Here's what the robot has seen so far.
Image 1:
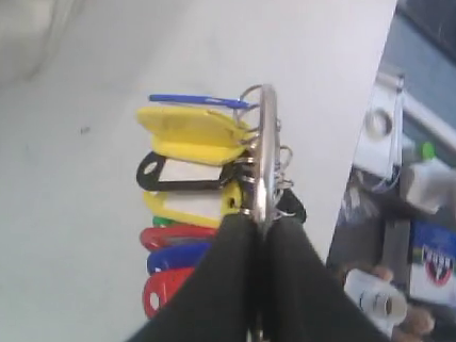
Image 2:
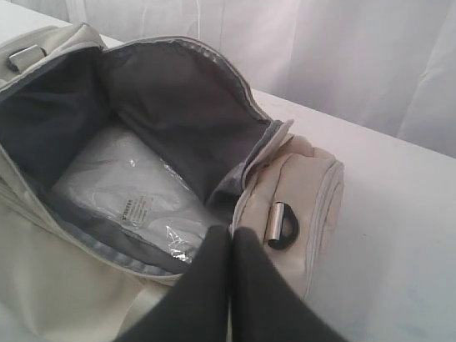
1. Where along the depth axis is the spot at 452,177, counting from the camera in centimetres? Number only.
68.1
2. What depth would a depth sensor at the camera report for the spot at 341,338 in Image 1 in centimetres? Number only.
7.4
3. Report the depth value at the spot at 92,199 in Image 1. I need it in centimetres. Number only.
40.3
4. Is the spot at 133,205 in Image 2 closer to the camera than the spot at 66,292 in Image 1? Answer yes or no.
no
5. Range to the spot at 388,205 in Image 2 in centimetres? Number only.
62.8
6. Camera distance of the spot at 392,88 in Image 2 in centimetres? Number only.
75.6
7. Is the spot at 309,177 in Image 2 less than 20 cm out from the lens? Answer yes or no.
no
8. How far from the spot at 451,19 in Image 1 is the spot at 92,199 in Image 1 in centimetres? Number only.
212.1
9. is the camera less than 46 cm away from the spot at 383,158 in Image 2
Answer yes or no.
no
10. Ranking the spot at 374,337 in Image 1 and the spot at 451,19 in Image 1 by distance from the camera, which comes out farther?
spot at 451,19 in Image 1
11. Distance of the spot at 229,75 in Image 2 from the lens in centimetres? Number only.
54.1
